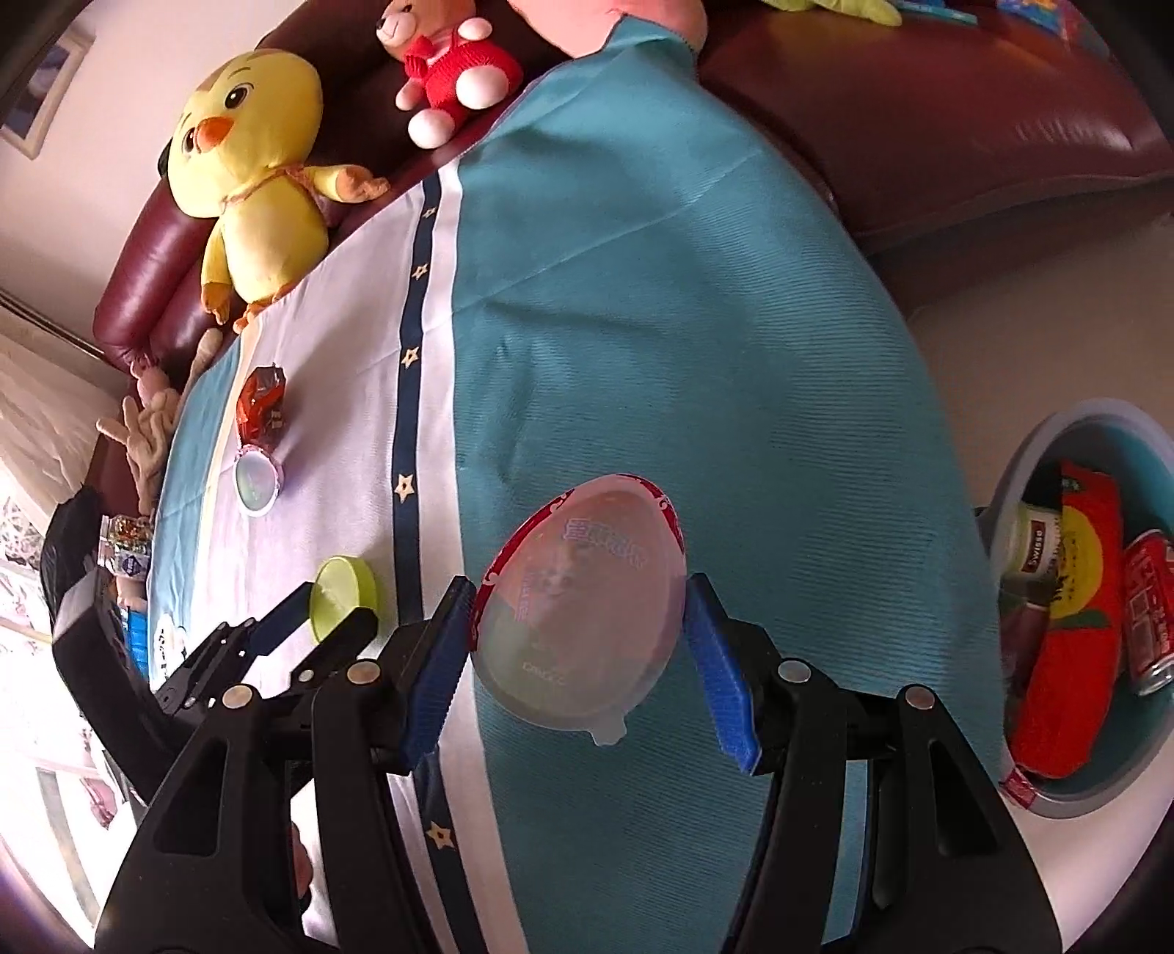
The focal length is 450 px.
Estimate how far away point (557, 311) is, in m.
0.218
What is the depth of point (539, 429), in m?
0.198
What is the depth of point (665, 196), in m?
0.210
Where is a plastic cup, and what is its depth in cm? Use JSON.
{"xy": [580, 602], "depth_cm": 11.0}
